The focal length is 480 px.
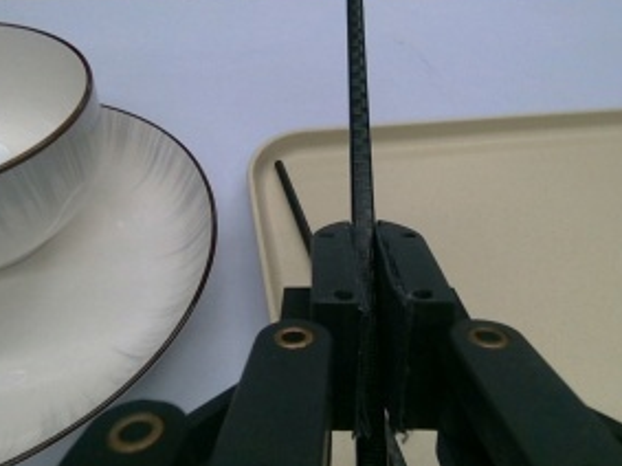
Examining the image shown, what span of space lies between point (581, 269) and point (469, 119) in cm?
10.6

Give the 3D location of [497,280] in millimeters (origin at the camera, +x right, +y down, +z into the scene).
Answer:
(85, 21, 215)

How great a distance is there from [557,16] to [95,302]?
1.420ft

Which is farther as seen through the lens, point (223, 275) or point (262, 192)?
point (262, 192)

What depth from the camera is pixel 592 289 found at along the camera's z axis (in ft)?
0.71

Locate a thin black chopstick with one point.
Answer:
[357,104]

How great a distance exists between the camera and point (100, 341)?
0.18m

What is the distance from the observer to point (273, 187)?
0.24 m

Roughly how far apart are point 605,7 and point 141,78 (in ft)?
1.35

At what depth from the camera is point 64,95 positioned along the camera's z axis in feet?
0.65

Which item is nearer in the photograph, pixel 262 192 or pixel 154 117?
pixel 262 192

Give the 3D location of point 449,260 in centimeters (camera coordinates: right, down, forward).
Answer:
(6.4, 1.3, 22.1)

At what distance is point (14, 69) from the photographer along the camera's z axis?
0.667ft

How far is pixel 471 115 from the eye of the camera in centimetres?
30.4

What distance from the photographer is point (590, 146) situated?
0.939 feet

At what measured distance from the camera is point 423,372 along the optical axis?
0.08 meters

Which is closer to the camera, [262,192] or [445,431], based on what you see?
[445,431]

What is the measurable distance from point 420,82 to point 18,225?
25.9 cm
